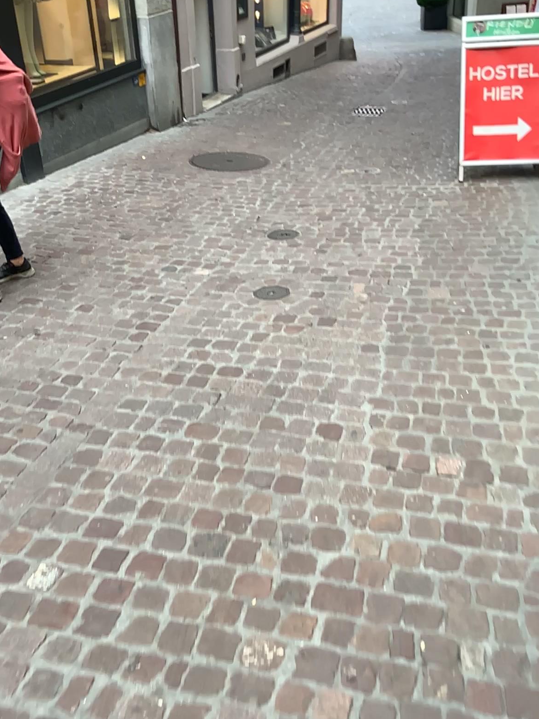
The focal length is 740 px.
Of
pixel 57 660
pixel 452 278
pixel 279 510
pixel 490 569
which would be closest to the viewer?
pixel 57 660

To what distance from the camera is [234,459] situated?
2.53 m

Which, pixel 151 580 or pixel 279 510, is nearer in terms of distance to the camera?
pixel 151 580

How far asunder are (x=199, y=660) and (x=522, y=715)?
0.74 metres

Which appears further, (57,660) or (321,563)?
(321,563)

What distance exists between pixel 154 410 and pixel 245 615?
3.52ft

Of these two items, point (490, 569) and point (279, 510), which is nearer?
point (490, 569)

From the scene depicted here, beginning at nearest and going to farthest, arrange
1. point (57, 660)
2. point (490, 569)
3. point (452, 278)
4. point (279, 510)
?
point (57, 660), point (490, 569), point (279, 510), point (452, 278)

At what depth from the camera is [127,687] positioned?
68.2 inches

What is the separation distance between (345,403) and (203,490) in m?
0.71

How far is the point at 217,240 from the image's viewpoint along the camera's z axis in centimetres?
450

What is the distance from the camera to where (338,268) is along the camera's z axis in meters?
4.05

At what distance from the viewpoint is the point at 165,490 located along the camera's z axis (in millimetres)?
2388

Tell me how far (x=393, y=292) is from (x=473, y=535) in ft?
5.82

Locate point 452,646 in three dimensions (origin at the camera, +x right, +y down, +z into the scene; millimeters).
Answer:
(443, 691, 1816)

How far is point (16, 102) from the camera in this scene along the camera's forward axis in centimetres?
342

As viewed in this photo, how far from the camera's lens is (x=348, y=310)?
140 inches

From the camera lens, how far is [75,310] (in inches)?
144

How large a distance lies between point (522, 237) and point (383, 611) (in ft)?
9.65

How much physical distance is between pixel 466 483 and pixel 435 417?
15.2 inches

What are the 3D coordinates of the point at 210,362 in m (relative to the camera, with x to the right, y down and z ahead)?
(-0.25, 0.01, 3.14)

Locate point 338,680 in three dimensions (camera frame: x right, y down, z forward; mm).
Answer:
(159, 738, 1733)

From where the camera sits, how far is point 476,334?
3262 mm
